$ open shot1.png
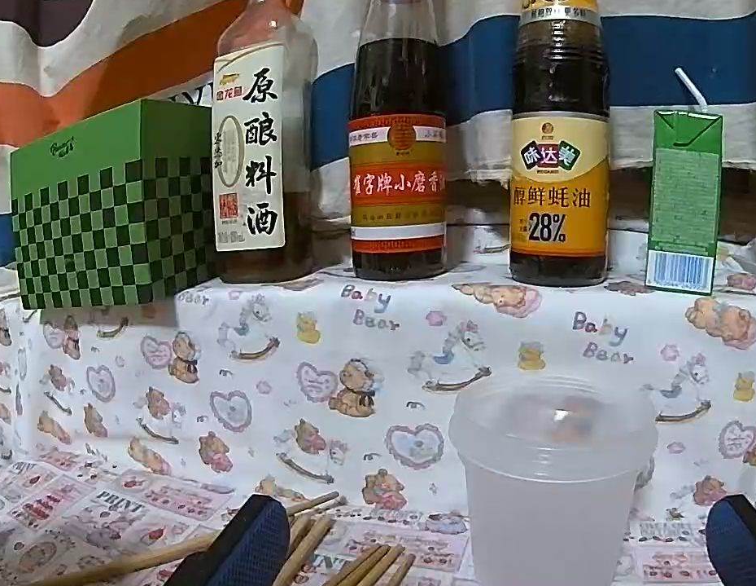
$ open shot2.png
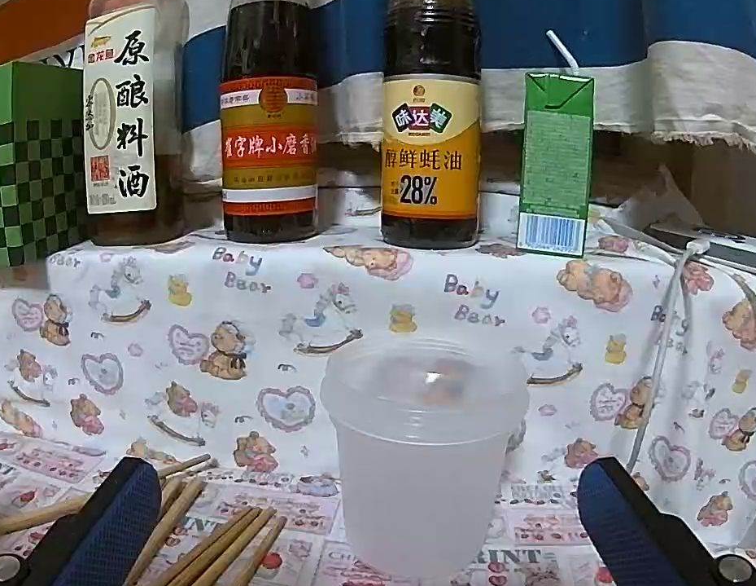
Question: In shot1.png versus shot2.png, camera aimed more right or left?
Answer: left

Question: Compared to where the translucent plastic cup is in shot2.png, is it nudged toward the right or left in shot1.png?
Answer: right

